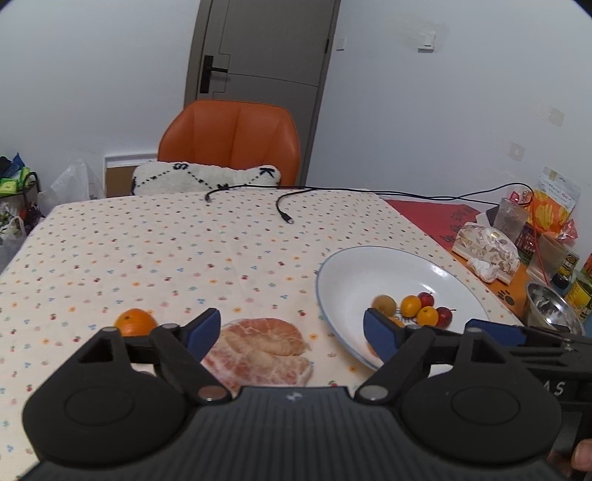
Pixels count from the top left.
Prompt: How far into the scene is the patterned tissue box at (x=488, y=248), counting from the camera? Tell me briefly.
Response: The patterned tissue box at (x=488, y=248) lies at roughly 0.414 meters from the camera.

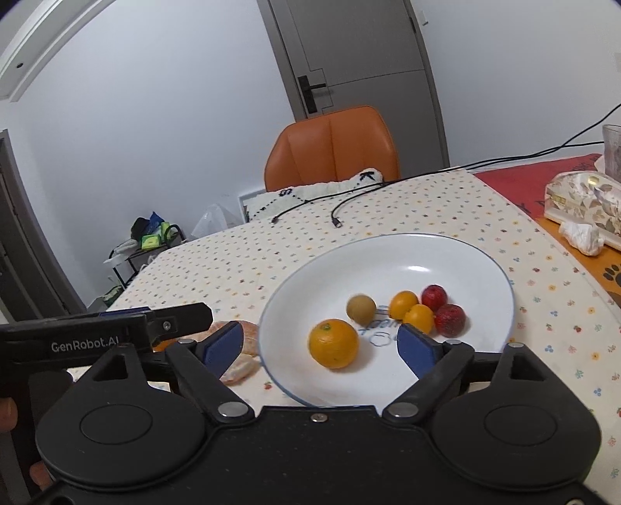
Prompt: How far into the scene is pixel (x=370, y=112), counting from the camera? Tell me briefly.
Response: Pixel (x=370, y=112) lies at roughly 0.833 meters from the camera.

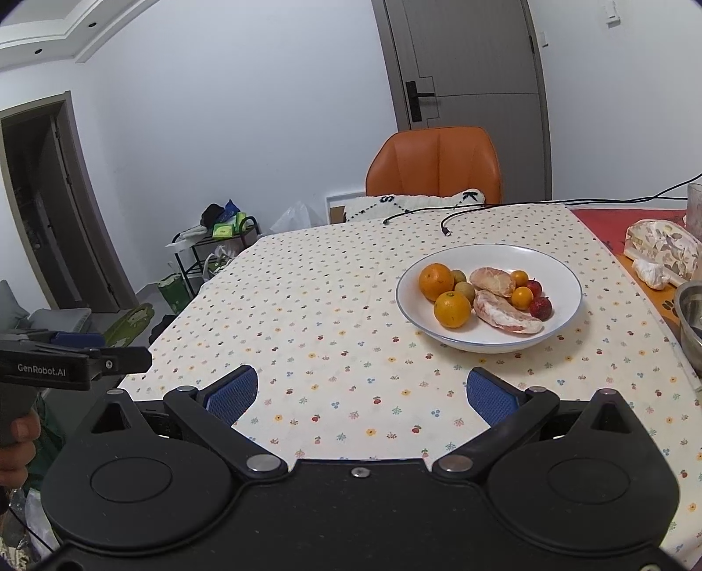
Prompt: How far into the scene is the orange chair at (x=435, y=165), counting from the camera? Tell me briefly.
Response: The orange chair at (x=435, y=165) lies at roughly 1.045 meters from the camera.

